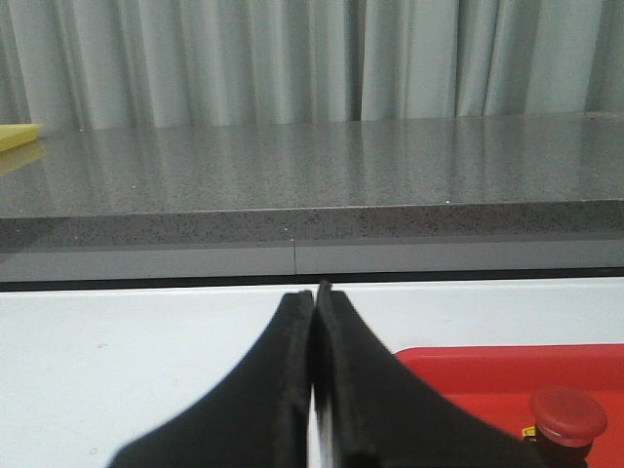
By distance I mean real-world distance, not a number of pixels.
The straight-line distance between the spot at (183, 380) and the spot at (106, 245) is 22.3 cm.
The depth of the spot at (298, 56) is 109.1 cm.
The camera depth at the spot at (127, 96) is 114.6 cm.
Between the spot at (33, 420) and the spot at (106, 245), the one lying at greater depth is the spot at (106, 245).
